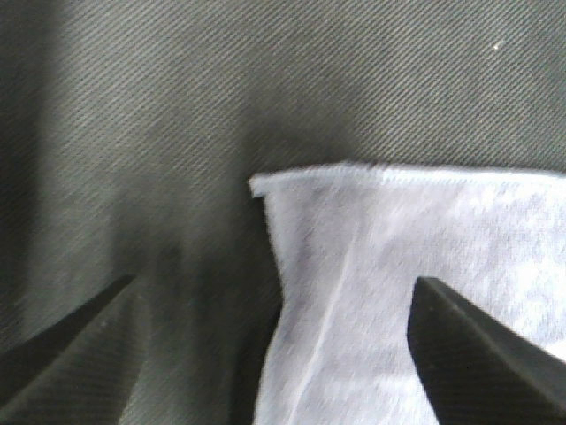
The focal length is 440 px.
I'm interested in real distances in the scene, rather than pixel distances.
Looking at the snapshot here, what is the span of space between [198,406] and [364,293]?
7.2 centimetres

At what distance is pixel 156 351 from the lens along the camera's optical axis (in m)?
0.15

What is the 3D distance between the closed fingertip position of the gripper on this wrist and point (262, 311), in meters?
0.04

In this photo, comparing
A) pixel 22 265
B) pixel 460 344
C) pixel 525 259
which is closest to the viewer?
pixel 460 344

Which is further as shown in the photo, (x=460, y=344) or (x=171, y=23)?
(x=171, y=23)

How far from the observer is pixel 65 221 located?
0.15 meters

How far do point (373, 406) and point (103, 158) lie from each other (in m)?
0.13

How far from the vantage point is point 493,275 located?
0.17m

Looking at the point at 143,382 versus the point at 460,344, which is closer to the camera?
the point at 460,344

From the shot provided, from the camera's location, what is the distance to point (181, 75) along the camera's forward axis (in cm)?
15.8

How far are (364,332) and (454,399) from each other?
6.9 centimetres

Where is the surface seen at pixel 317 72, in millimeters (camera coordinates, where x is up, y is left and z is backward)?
(46, -13, -165)

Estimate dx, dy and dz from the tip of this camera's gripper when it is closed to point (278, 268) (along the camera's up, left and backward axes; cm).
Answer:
(0.4, 0.1, -4.0)

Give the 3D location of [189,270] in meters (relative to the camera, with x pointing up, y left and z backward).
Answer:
(-0.028, 0.033, -0.156)

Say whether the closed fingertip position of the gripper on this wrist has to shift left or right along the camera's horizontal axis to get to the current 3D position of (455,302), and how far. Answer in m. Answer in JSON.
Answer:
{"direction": "right", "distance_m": 0.040}

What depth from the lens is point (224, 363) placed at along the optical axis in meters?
0.16

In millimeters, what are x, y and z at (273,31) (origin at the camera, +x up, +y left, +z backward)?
(60, 3, -164)

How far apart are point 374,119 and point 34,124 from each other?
0.398ft

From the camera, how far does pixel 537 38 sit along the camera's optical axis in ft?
0.59

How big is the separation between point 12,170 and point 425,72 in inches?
6.07

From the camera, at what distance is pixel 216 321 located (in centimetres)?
15.7

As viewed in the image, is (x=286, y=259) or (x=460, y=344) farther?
(x=286, y=259)

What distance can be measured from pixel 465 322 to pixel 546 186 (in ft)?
0.37

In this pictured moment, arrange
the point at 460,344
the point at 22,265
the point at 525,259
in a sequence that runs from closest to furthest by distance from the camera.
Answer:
the point at 460,344
the point at 22,265
the point at 525,259

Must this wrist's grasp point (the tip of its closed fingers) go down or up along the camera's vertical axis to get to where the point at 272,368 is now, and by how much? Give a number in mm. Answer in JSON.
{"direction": "down", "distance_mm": 32}

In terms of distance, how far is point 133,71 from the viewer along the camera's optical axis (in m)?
0.16

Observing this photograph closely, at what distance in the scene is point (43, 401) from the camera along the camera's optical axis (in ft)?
0.22
